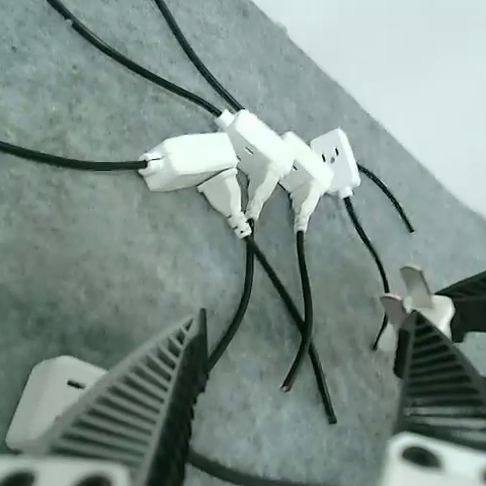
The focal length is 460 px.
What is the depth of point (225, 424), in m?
0.219
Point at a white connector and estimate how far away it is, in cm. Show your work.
Location: (305, 184)
Edges: (305, 230), (307, 145)
Size in pixels = √((307 − 305)² + (230 − 145)²) = 85 px
Physical size ≈ 6.2 cm
Depth = focal length × physical size / size in pixels = 460 × 6.2 / 85 = 33.6 cm
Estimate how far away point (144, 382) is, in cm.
9.3
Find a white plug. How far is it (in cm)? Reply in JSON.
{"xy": [183, 161], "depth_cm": 22.9}
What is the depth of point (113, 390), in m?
0.090
